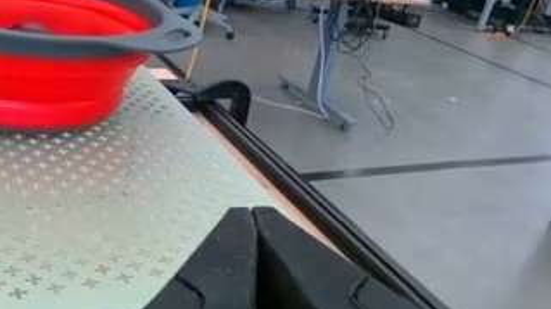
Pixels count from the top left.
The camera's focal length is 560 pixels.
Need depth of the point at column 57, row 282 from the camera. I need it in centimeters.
Roughly 23.9 centimeters from the viewpoint.
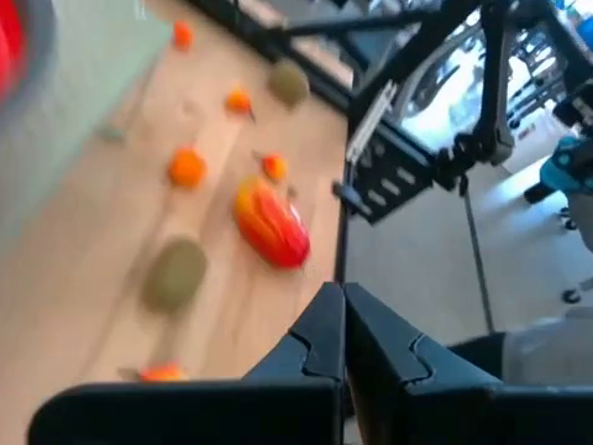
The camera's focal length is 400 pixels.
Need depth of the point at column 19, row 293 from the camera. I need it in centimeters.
Roughly 31.4 centimeters from the viewpoint.
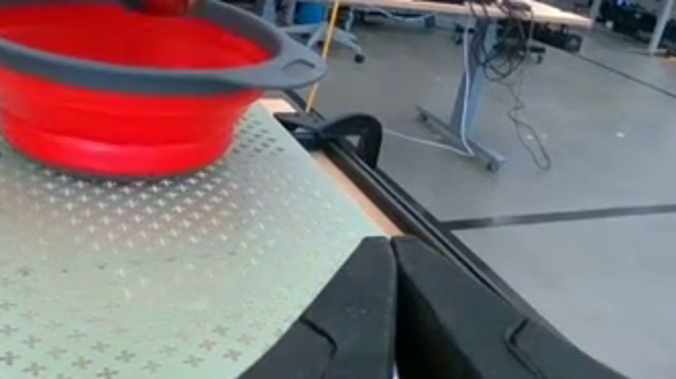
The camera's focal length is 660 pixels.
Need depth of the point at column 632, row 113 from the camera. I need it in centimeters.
Roughly 457.6 centimeters from the viewpoint.
